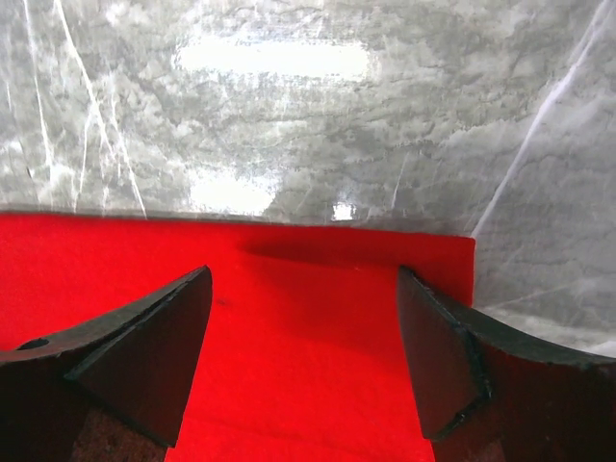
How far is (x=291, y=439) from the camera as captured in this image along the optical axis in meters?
0.213

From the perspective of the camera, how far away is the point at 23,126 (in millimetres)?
182

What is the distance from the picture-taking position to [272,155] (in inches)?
5.81

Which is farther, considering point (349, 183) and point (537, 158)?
point (349, 183)

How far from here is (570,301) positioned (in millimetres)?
135

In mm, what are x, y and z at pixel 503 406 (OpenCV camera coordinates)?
(31, 30, 62)

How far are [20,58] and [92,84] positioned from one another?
39 mm

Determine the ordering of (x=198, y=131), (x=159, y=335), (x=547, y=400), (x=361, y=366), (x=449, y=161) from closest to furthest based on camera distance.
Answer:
(x=547, y=400), (x=159, y=335), (x=449, y=161), (x=198, y=131), (x=361, y=366)

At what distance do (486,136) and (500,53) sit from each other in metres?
0.024

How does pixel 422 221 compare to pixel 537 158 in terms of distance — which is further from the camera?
pixel 422 221

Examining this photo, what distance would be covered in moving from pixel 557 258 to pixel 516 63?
0.220 ft

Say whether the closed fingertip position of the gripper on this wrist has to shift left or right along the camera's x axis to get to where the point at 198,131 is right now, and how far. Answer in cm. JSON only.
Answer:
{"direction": "left", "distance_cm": 4.2}

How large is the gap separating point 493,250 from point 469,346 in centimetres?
7.0

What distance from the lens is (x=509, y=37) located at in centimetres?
10.9

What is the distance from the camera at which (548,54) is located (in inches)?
4.23

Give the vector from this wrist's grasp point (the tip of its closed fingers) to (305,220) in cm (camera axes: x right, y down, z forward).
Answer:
(0.1, -2.2, 0.6)

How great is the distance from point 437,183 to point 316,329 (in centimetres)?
8.8

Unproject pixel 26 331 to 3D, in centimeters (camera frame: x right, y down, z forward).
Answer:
(-19.0, 6.7, 24.6)

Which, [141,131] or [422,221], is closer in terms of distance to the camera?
[422,221]

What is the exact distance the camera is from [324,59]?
12.7 centimetres

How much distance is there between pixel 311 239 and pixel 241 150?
0.149 ft

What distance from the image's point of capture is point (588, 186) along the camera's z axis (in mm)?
118

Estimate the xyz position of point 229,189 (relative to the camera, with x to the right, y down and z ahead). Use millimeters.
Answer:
(-36, -17, 160)

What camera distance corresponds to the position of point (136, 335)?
8.7 cm

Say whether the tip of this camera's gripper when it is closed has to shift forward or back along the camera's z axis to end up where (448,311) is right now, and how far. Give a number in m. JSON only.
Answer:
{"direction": "back", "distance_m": 0.053}

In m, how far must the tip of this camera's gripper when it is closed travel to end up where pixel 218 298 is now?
0.060

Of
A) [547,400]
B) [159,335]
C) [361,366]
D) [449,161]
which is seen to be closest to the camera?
[547,400]
